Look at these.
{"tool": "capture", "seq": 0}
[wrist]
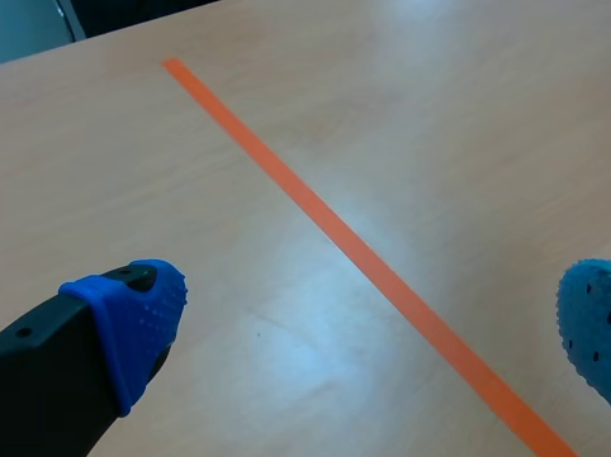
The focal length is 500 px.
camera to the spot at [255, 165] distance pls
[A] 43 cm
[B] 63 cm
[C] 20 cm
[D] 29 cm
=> [A] 43 cm
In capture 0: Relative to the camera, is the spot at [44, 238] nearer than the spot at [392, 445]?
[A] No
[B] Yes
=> [A] No
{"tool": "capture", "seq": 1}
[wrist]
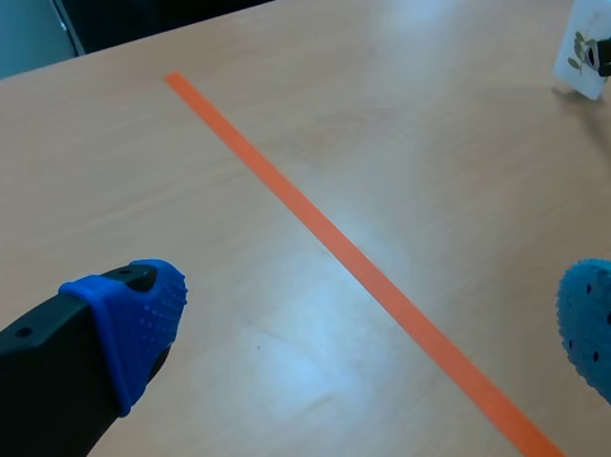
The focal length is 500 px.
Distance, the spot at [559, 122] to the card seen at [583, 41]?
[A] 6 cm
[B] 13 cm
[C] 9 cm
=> [C] 9 cm
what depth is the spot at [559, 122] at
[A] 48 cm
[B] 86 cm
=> [A] 48 cm
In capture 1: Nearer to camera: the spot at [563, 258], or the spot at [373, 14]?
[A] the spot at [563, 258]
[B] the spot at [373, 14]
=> [A] the spot at [563, 258]
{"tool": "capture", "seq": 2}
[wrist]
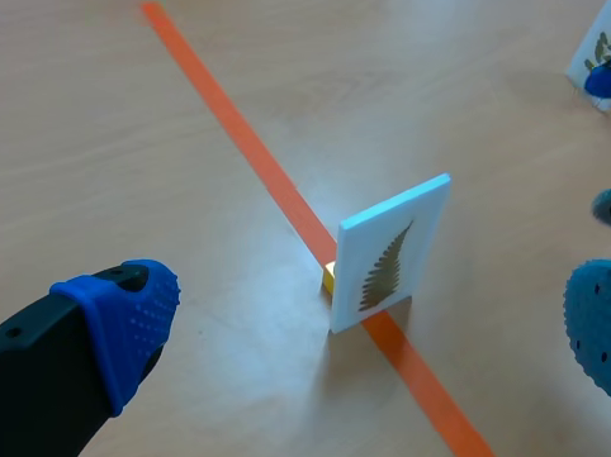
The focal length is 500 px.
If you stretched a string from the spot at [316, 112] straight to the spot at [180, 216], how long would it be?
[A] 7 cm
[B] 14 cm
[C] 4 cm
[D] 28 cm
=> [B] 14 cm
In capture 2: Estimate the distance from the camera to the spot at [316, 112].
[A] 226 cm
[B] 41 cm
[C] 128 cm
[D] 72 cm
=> [B] 41 cm
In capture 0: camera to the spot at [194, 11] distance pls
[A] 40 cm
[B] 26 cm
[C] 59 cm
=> [C] 59 cm
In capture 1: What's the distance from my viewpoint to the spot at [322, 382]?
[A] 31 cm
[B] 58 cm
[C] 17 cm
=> [A] 31 cm
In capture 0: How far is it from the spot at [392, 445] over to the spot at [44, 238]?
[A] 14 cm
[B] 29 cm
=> [B] 29 cm
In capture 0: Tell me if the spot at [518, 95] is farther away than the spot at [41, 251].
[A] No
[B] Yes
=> [B] Yes
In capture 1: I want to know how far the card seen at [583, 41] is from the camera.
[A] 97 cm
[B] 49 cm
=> [B] 49 cm
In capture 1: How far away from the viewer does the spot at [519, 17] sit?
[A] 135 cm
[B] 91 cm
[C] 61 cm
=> [C] 61 cm
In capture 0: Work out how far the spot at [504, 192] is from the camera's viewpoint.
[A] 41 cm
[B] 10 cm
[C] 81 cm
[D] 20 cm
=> [A] 41 cm
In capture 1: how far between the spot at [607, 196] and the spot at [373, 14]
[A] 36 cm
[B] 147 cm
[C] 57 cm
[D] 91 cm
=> [A] 36 cm
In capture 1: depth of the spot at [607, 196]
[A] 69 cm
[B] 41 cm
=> [B] 41 cm
